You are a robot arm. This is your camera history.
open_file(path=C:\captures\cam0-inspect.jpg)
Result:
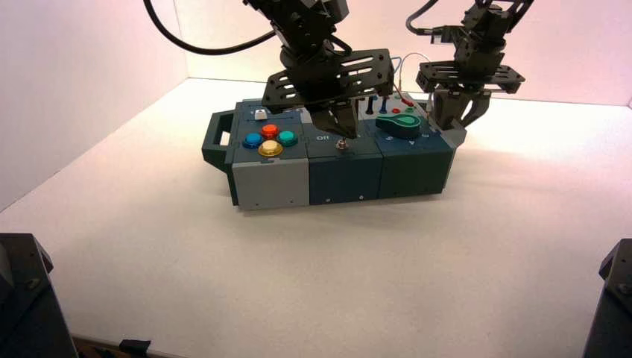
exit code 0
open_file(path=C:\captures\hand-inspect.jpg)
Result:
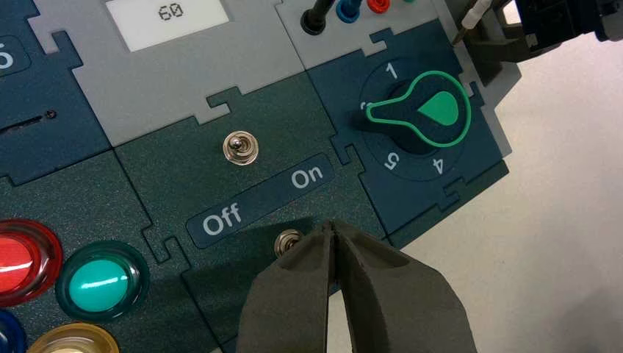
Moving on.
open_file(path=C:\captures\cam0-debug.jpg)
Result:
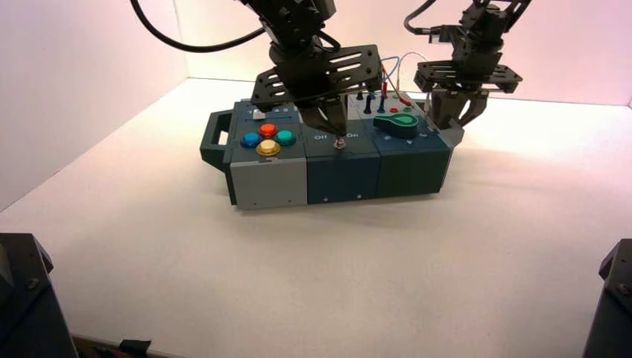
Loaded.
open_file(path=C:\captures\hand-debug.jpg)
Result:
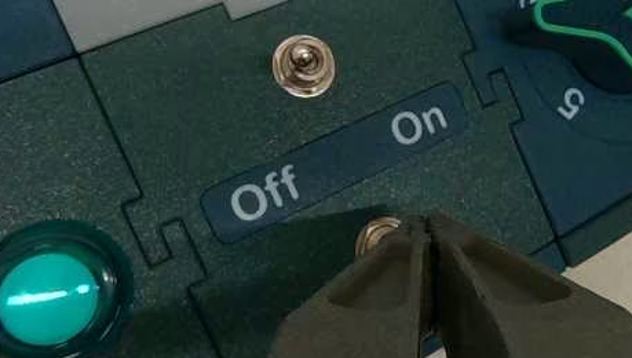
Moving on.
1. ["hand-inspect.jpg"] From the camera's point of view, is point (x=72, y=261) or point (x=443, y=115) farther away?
Point (x=443, y=115).
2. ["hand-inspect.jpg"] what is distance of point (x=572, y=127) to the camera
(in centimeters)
~35.5 cm.
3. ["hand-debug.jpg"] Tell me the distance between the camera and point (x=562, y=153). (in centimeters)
~17.5 cm.
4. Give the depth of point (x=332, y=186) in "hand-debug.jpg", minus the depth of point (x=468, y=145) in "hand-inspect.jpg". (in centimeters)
-3.6 cm.
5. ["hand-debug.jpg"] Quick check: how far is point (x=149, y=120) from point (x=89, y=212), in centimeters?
~2.6 cm.
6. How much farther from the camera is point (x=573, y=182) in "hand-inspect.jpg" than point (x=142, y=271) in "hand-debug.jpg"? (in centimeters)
19.6 cm.
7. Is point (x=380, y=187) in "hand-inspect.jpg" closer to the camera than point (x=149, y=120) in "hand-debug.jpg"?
No.
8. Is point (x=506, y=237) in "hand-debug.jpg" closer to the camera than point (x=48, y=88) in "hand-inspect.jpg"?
No.
